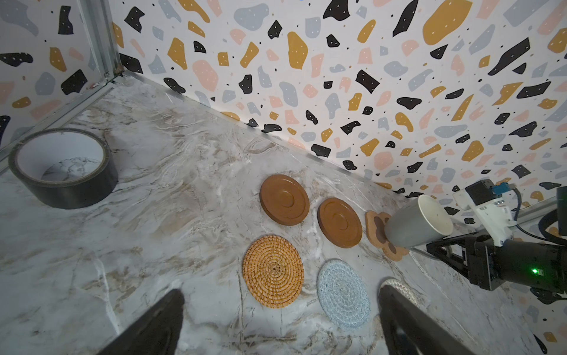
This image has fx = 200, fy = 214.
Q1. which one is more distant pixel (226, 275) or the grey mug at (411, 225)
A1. The grey mug at (411, 225)

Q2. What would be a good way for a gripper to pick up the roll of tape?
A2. Pinch its ring wall, one finger inside the hole

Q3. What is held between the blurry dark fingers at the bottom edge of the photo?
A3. Nothing

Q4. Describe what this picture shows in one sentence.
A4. A wrist camera looks down on a marble-patterned surface with a roll of dark tape, several round coasters and a pale cup beside another robot arm, in front of a speckled terrazzo-style backdrop.

